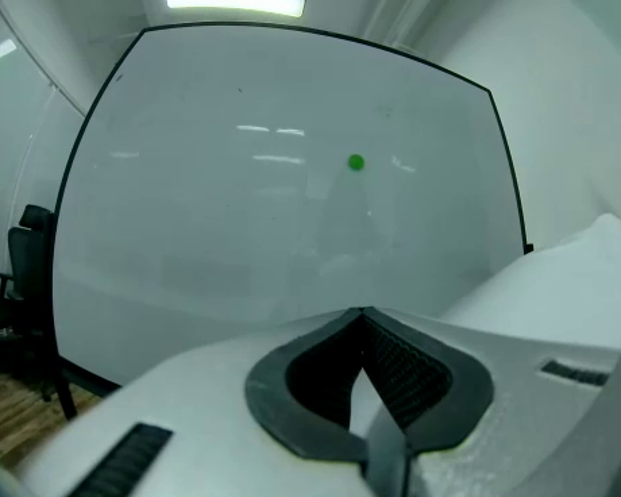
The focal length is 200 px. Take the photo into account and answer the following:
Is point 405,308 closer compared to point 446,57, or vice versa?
point 405,308

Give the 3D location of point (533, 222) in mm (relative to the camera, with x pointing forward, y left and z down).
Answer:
(628, -1080, -77)

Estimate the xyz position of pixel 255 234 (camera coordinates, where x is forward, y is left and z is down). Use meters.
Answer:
(0.348, 0.092, -0.022)

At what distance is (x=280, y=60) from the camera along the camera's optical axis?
364 millimetres

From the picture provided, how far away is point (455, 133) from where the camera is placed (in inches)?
15.20

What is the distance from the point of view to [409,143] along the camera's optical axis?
0.375m

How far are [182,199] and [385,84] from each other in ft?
1.707

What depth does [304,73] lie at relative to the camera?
366mm

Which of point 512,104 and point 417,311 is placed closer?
point 417,311

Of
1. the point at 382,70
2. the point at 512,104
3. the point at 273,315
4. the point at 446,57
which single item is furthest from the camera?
the point at 446,57

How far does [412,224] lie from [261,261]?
0.288 metres

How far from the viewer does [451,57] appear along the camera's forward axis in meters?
0.974

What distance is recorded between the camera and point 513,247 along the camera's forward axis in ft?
1.255

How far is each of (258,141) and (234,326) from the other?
327 mm

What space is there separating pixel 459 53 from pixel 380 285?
1996mm

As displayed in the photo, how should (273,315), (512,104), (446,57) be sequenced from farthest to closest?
1. (446,57)
2. (512,104)
3. (273,315)

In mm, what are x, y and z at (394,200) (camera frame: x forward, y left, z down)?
(364, -163, -91)

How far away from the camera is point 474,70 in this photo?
801mm

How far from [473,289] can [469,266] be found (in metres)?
0.055

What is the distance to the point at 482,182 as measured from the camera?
38.4cm

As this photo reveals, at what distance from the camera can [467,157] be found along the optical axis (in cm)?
38.5

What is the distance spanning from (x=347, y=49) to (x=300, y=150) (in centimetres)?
35.5

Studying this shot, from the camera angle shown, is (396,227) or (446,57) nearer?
(396,227)
